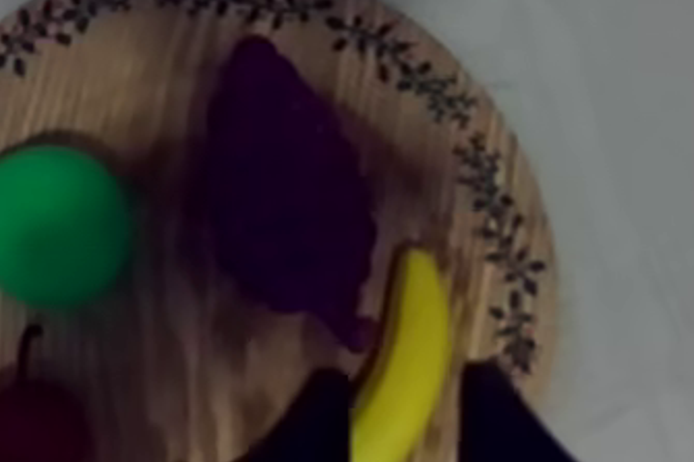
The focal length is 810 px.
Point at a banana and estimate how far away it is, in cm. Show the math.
Pixel: (415, 320)
Opposite edges: (369, 372), (440, 394)
Span in pixels = sqrt((440 - 369)^2 + (394 - 372)^2) = 74 px
True span: about 3.0 cm
Distance from the camera = focal length * true span / span in pixels = 810 * 3.0 / 74 = 32.8 cm
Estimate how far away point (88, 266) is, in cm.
27.1
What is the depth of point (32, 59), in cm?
30.0
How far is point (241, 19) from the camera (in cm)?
32.8
